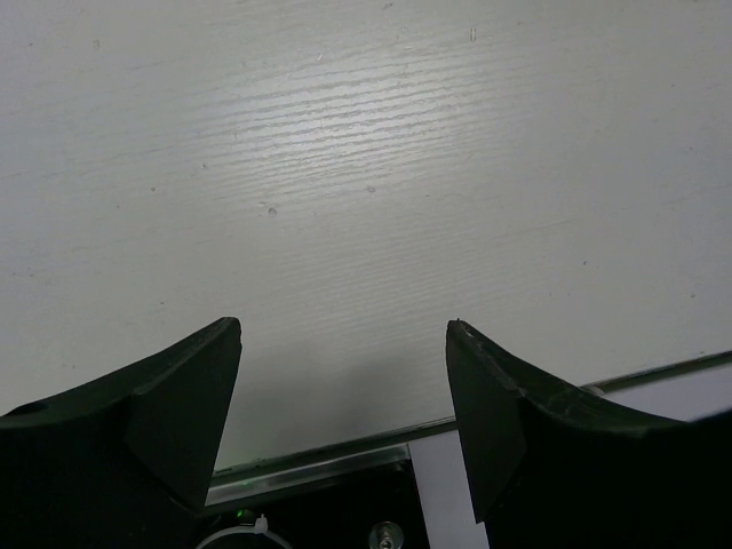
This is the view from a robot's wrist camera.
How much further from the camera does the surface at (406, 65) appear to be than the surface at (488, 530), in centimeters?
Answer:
13.7 cm
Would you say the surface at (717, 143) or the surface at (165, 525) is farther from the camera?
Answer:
the surface at (717, 143)
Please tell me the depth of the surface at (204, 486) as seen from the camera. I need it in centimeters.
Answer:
11.8 cm
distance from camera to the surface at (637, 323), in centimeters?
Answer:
25.2 cm
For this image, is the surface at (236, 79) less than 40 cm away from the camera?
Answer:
yep
